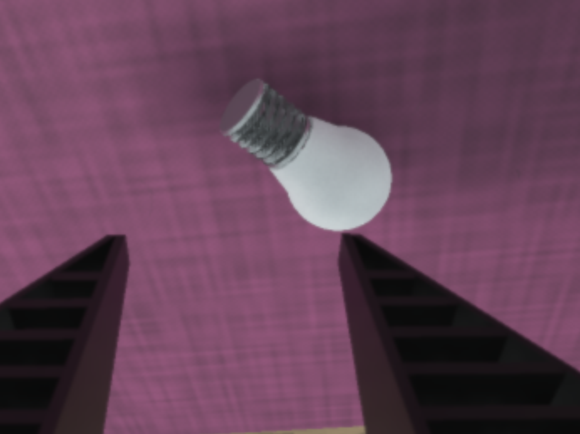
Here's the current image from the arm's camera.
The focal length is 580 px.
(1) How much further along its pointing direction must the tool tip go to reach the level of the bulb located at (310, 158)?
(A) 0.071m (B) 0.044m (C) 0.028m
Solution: B
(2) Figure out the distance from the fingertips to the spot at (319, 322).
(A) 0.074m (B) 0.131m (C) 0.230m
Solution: B
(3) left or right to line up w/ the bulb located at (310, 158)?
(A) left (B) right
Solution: B
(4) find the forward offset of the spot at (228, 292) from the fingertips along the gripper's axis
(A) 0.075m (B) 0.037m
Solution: A
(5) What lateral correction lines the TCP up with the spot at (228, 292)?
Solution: left by 0.002m
